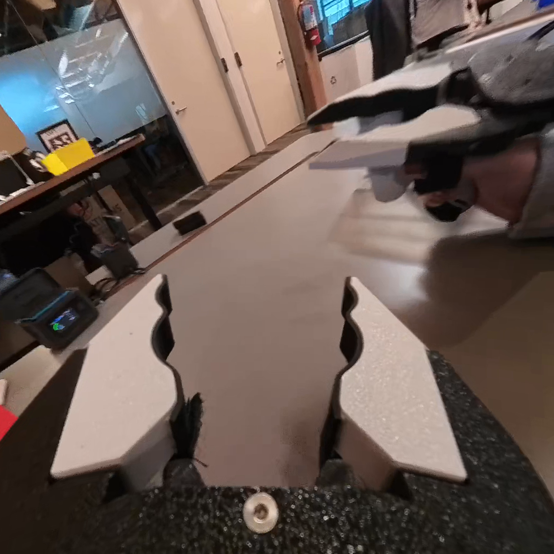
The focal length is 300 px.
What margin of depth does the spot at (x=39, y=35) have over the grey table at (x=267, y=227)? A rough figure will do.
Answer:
249 cm
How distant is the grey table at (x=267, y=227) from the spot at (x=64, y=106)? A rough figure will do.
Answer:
385 cm
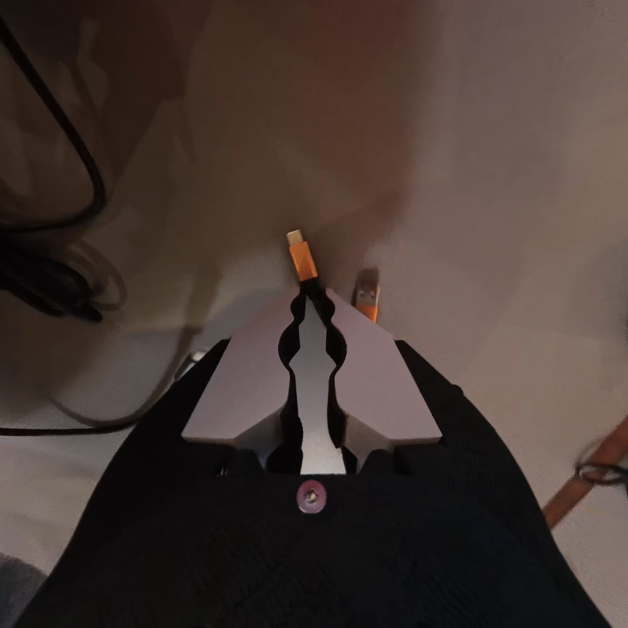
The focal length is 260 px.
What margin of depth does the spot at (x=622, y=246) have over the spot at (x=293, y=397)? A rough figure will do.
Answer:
7 cm
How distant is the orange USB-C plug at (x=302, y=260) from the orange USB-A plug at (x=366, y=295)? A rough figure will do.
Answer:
4 cm
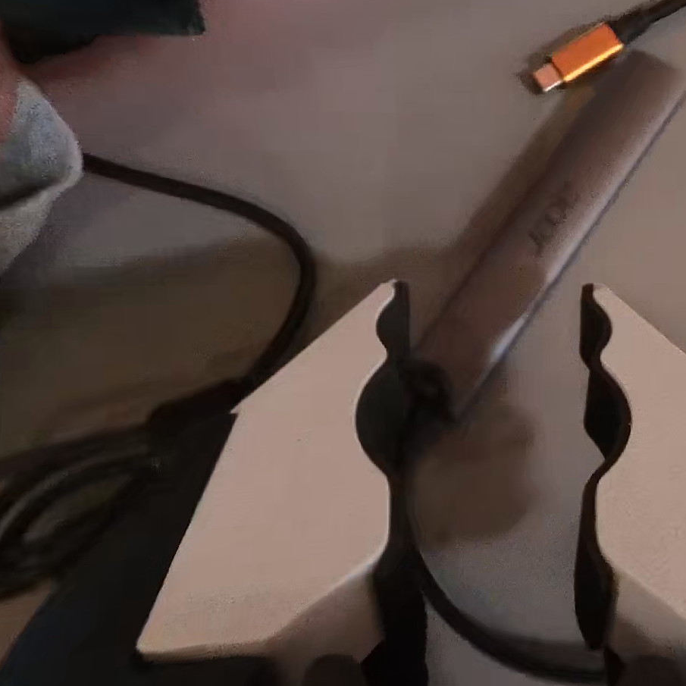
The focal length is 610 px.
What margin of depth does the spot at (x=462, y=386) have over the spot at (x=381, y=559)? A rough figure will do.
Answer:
9 cm
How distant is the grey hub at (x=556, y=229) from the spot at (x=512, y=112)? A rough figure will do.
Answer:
5 cm
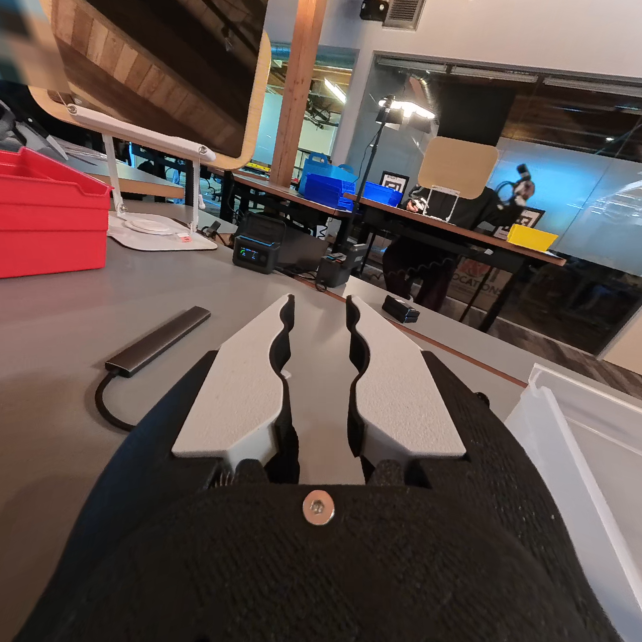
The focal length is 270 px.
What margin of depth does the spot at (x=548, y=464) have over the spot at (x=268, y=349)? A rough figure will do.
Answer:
3 cm
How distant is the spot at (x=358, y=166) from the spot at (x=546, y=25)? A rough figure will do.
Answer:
209 cm
